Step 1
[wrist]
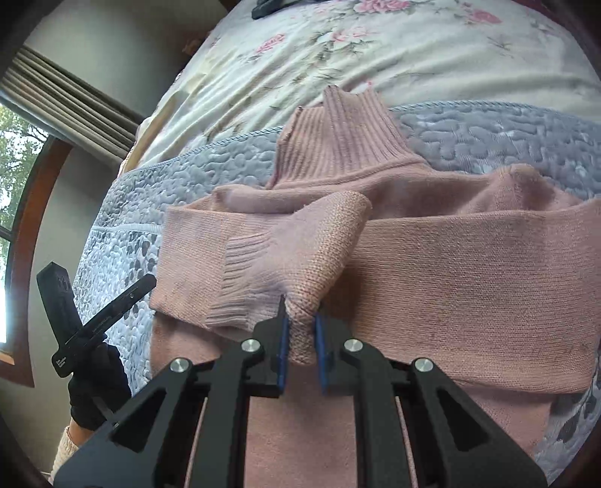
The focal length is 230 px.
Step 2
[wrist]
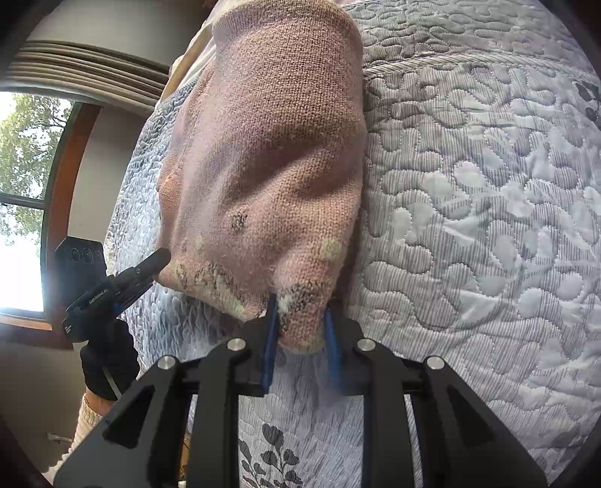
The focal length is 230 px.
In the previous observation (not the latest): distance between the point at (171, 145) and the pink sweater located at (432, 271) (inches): 20.7
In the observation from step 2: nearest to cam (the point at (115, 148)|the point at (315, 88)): point at (315, 88)
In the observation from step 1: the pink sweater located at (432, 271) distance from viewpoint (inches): 6.1
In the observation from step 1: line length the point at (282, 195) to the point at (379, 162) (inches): 3.8
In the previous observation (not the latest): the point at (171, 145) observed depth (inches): 16.3
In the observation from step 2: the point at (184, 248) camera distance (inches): 7.3
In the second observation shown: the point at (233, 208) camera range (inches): 5.5
